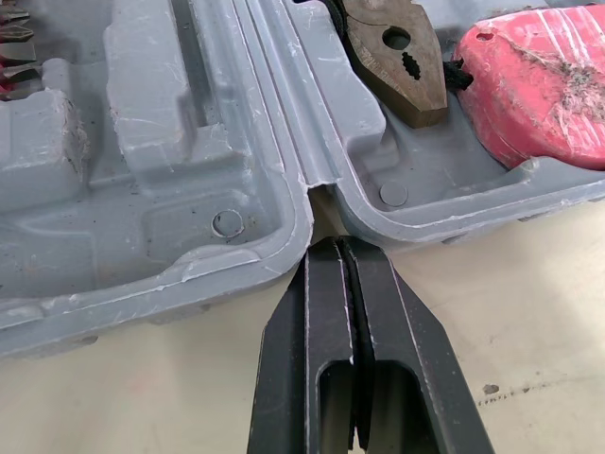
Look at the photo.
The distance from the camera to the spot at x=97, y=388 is 8.9 cm.
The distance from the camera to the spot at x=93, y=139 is 10.2 cm.
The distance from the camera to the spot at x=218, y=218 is 10.1 cm.
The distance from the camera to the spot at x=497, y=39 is 11.2 cm.
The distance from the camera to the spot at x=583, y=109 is 10.3 cm.
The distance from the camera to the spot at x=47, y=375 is 8.8 cm.
